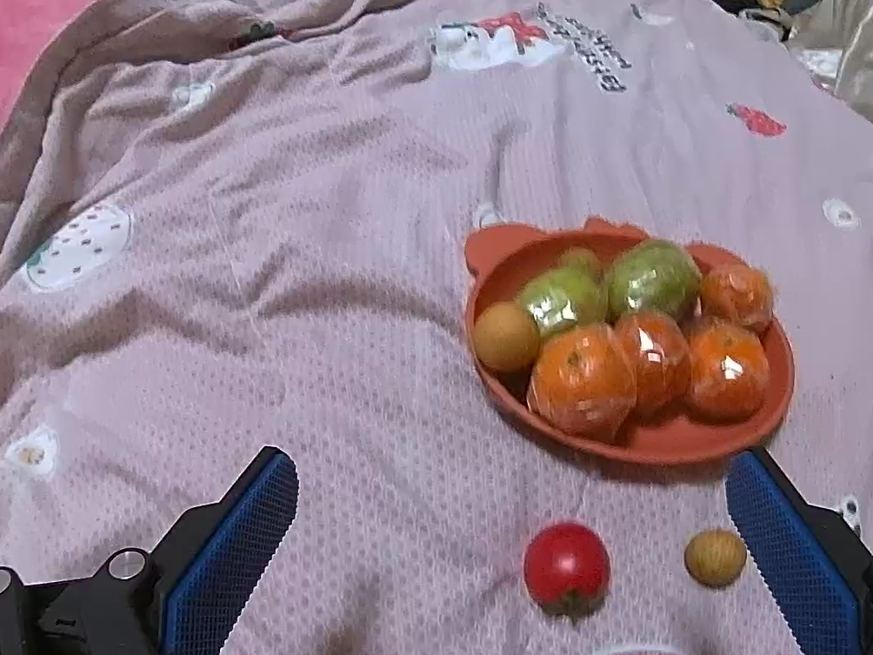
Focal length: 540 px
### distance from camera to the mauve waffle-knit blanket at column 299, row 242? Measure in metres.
0.227 metres

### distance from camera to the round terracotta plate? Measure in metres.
0.225 metres

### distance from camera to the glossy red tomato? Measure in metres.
0.155 metres

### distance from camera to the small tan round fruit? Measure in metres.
0.195 metres

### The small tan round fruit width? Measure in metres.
0.025 metres

